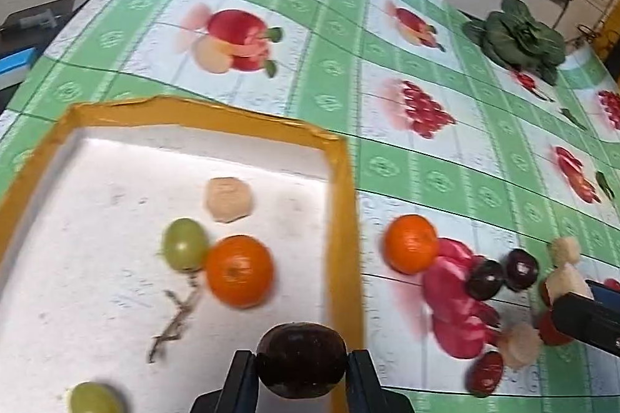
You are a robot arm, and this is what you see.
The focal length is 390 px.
Question: Looking at this photo, which side of the green grape at x=95, y=406 holds the orange at x=237, y=262, right or left?
Answer: right

Question: If a tool sweeps the orange at x=237, y=262 rightward in the camera image, does the orange at x=237, y=262 get closer to the green grape at x=95, y=406?
Answer: no

